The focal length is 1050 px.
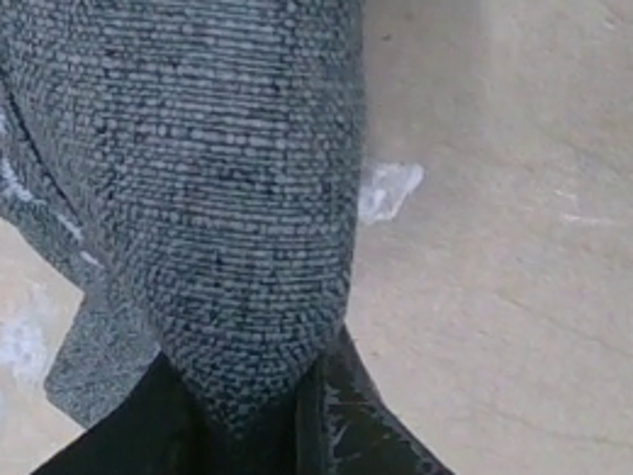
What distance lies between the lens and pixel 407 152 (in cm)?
23.0

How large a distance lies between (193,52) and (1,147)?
3.9 cm

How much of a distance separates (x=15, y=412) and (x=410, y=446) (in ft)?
0.567

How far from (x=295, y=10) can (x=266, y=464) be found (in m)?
0.050

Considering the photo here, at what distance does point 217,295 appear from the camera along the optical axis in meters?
0.115

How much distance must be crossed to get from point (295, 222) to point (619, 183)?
14.4 centimetres

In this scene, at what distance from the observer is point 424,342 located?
0.253m

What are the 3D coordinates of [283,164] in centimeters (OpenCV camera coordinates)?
(-0.3, -0.8, 11.2)

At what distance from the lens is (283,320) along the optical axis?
0.378 feet

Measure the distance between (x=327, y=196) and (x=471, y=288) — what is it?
0.450ft

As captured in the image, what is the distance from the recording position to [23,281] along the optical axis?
236 millimetres

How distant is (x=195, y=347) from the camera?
0.382ft

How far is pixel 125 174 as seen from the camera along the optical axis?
4.53 inches

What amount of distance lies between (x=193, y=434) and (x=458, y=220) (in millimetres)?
140

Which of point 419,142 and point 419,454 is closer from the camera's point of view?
point 419,454

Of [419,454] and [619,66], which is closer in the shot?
[419,454]

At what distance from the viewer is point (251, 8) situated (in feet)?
0.360

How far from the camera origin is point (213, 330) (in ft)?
0.379

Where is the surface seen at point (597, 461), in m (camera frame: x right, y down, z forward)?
(0.072, 0.057, 0.273)

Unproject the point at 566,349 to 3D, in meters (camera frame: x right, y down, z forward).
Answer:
(0.061, 0.027, 0.257)
